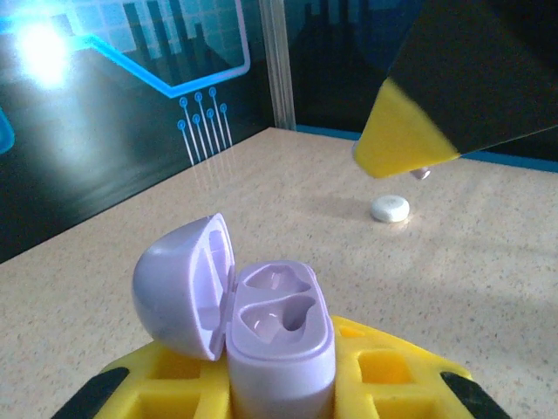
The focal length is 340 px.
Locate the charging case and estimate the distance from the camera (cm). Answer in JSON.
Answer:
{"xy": [281, 335], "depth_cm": 6.7}

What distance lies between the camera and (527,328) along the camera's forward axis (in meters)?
0.293

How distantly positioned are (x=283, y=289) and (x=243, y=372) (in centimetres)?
3.3

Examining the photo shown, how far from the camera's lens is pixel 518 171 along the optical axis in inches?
20.34

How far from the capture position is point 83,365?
320 mm

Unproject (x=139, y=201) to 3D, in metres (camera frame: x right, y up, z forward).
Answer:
(-0.244, 0.014, 0.595)

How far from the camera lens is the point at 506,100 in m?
0.098

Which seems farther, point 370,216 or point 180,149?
point 180,149

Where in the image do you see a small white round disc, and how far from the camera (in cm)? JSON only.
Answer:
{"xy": [390, 209], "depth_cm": 44.4}

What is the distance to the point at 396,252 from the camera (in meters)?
0.399

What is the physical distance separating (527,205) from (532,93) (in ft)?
1.416

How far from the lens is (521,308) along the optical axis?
31.2cm

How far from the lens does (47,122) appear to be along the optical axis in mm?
491

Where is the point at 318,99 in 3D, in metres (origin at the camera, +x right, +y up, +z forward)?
(0.092, 0.254, 0.785)

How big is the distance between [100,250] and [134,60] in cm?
31.9

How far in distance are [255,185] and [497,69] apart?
1.654ft

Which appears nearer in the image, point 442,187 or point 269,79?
point 442,187

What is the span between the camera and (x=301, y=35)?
73.5 cm

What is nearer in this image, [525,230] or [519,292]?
[519,292]
